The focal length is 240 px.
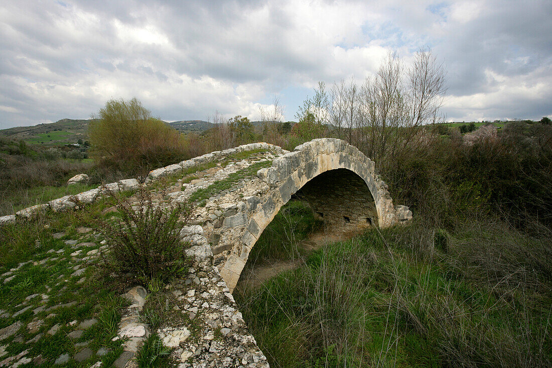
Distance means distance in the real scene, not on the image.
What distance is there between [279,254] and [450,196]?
6801 millimetres

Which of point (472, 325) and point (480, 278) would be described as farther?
point (480, 278)

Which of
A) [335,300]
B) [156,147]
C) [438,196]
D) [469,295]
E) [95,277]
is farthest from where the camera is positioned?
[156,147]

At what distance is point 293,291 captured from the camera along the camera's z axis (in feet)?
13.0

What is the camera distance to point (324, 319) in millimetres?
3283

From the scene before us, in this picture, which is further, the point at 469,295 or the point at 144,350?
the point at 469,295

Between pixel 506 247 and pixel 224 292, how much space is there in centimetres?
648

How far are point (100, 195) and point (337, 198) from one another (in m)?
6.35

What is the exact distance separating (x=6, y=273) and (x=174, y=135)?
1327cm

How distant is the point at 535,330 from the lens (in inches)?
132

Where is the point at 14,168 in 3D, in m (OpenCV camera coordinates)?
(-12.33, -0.71, 11.19)

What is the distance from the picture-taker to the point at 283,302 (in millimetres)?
3816

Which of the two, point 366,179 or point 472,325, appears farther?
point 366,179

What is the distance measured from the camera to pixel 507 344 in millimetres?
2857

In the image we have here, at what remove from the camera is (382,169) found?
32.6 ft

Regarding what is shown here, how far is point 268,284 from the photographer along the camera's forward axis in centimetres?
438

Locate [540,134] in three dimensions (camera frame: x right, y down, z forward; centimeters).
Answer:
(1233, -229, 1108)

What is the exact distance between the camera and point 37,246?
9.32 ft

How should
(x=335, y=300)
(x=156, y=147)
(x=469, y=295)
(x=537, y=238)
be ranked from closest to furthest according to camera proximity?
(x=335, y=300)
(x=469, y=295)
(x=537, y=238)
(x=156, y=147)

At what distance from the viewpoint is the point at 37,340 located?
1.64 meters

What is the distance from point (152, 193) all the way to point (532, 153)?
13.5 metres

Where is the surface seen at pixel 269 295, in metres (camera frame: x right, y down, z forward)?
(-0.10, 1.86, 3.97)

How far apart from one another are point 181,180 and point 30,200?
182 inches
